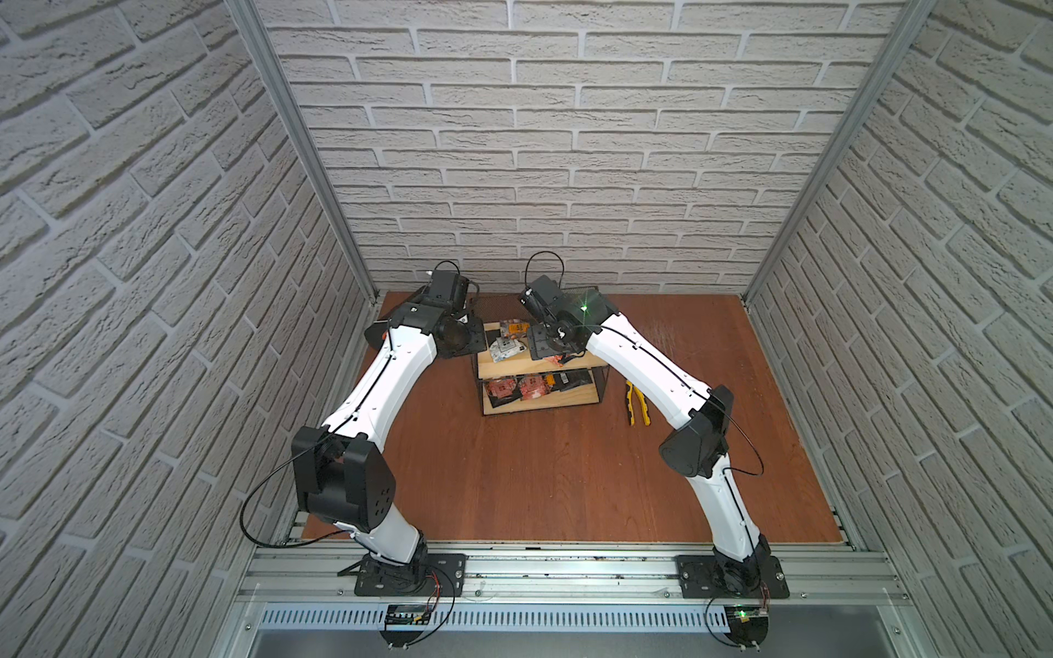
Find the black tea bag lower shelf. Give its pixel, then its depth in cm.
(565, 379), 100.9 cm
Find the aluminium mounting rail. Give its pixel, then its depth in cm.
(519, 582), 75.6 cm
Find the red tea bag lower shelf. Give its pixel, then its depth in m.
(499, 388), 0.993 m
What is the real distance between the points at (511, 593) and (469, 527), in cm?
14.6
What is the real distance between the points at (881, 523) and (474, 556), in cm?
81.3
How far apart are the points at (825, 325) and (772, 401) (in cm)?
21.9
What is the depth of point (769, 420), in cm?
97.2
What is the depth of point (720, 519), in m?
0.620
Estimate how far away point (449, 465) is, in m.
0.897
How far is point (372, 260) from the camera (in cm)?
116.5
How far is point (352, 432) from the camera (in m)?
0.450
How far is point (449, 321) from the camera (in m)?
0.612
